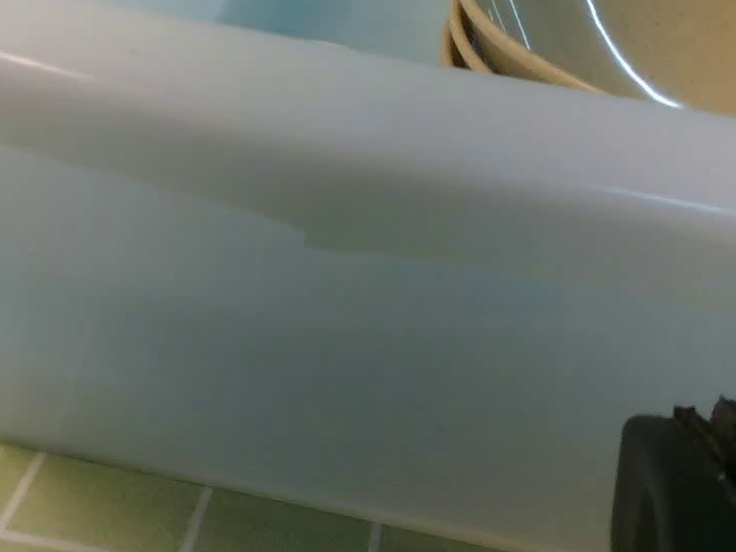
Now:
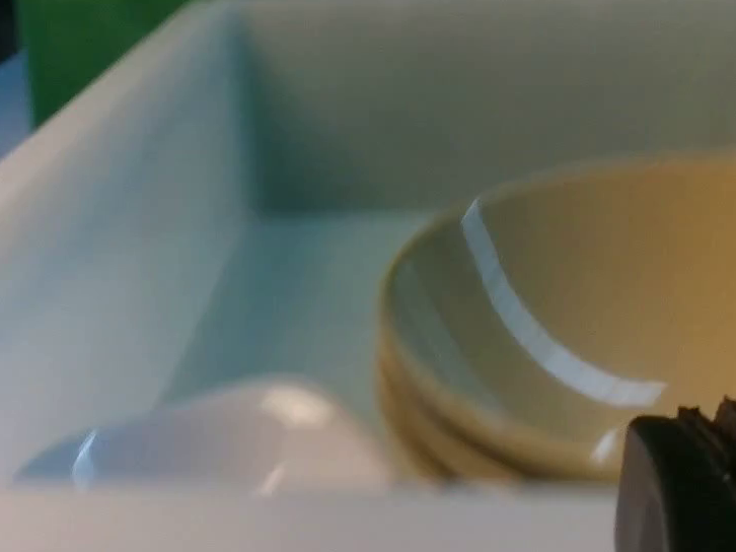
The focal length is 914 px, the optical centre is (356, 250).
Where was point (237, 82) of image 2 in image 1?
out of view
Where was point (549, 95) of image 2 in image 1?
out of view
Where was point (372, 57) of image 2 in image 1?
out of view
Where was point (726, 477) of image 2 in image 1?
on the gripper
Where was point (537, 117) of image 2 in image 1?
out of view
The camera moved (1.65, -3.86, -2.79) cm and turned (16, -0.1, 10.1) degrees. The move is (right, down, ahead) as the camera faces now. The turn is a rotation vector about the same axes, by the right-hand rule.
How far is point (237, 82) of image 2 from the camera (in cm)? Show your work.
In image 1: out of view, so can't triangulate
Estimated depth ≈ 63.7 cm
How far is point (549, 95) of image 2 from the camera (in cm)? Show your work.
In image 1: out of view, so can't triangulate
Estimated depth ≈ 62.6 cm
